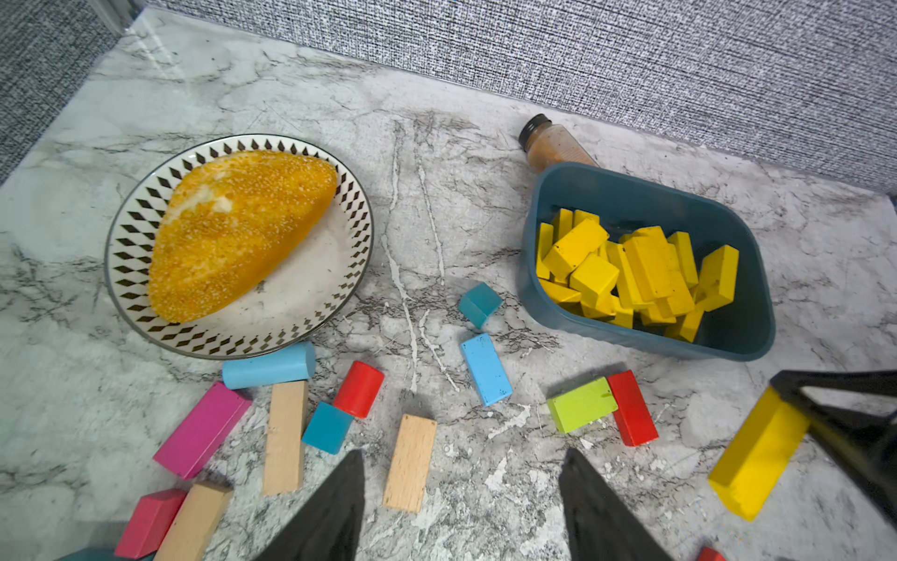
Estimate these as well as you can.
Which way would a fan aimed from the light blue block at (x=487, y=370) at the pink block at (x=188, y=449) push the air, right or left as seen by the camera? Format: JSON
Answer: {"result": "left"}
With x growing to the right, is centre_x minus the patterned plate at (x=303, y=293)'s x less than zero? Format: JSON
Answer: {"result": "no"}
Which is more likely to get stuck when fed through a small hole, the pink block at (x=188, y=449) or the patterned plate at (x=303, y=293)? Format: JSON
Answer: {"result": "the patterned plate"}
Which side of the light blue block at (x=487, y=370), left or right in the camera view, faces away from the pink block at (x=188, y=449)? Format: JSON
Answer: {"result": "right"}
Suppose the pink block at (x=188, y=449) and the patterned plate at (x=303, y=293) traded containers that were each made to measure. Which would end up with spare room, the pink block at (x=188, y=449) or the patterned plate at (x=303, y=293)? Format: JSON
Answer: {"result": "the pink block"}
